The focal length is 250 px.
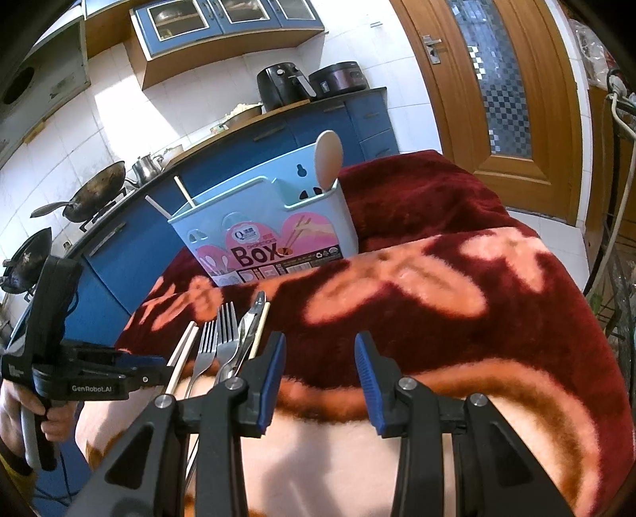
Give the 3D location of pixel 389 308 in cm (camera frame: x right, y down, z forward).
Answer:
(5.1, 2.3, 17.0)

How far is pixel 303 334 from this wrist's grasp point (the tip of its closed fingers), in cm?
5.3

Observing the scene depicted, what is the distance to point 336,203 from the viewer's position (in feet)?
0.700

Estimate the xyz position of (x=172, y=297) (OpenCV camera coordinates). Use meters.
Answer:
(-0.219, 0.032, 0.316)

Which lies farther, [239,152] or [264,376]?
[239,152]

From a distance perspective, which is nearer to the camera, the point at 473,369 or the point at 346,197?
the point at 473,369

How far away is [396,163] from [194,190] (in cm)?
59.3

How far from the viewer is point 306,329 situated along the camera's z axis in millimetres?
183

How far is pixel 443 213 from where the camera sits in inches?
9.67

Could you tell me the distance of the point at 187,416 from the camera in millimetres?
64

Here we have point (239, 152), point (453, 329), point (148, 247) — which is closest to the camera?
point (453, 329)

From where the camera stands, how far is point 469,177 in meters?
0.265

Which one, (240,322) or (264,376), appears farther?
(240,322)

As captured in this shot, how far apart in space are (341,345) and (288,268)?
0.120m

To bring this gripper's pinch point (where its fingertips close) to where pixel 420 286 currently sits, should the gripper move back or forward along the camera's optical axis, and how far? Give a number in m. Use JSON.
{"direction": "forward", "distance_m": 0.043}

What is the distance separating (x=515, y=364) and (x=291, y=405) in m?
0.138

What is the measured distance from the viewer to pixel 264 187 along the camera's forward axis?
0.643ft

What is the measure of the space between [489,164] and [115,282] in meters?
1.744

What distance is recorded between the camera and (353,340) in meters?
0.160

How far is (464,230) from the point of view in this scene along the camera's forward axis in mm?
220

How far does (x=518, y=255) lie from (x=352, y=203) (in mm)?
228

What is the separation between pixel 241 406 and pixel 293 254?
18.4 cm

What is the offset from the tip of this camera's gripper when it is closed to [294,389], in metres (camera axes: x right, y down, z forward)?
(-0.017, 0.037, 0.017)

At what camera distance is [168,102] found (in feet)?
2.698

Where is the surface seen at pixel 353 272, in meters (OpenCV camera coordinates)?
(0.030, -0.003, 0.214)

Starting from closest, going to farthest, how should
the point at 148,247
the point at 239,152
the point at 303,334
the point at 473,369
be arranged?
the point at 473,369
the point at 303,334
the point at 148,247
the point at 239,152

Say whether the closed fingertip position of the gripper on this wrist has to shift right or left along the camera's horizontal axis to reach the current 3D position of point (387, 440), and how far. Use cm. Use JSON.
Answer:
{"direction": "right", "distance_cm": 3.4}
